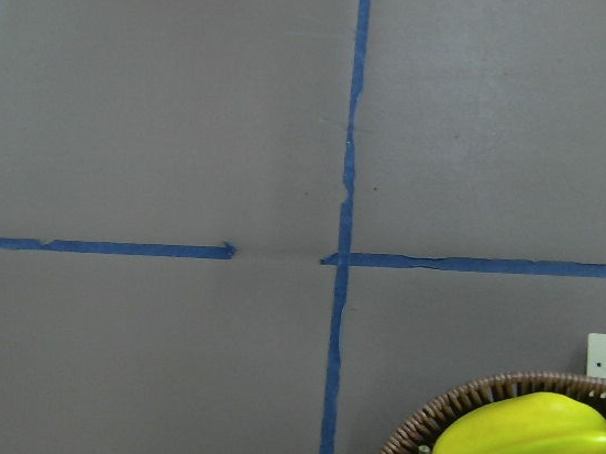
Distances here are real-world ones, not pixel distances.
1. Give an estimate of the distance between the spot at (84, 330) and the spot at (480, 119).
0.361 m.
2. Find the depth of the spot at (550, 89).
0.400 m.
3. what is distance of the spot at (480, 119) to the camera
0.403 m.
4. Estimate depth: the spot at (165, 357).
0.394 m.
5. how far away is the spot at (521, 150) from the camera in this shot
0.390 m.
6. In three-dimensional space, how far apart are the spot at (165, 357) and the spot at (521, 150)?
0.316 m.
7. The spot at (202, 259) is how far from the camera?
0.411 m.
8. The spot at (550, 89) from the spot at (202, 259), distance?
0.303 m.
